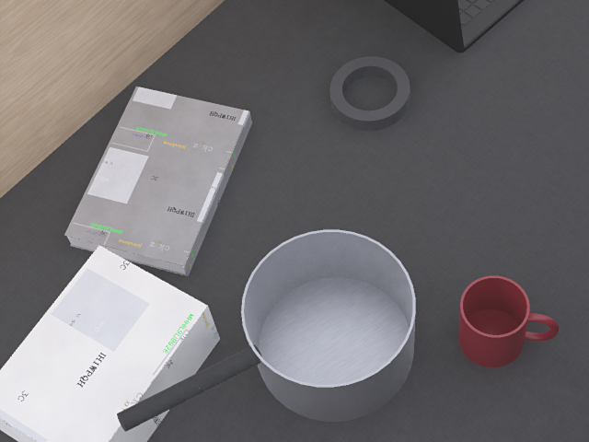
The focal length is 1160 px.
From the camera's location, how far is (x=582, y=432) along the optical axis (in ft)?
4.397

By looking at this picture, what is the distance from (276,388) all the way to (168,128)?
42.3 centimetres

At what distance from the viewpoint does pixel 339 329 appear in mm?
1432

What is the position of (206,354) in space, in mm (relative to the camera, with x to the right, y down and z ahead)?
(-108, 165, 1429)

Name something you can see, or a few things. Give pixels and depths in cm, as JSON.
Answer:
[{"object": "pot", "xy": [317, 331], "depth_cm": 143.4}]

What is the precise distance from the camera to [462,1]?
166.3 cm

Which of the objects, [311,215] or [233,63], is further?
[233,63]

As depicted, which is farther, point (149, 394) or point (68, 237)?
point (68, 237)

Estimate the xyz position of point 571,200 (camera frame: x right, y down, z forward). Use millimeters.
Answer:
(358, -27, 1496)

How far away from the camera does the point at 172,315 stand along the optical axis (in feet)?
4.468

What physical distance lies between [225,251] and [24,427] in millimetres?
351

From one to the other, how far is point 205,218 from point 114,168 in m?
0.150

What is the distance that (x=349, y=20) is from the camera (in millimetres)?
1682

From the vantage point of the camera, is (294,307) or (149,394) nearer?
(149,394)

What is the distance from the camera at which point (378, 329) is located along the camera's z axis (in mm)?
1427

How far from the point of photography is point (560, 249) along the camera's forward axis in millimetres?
1462

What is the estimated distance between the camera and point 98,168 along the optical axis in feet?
5.115

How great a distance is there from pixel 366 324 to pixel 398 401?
106 mm
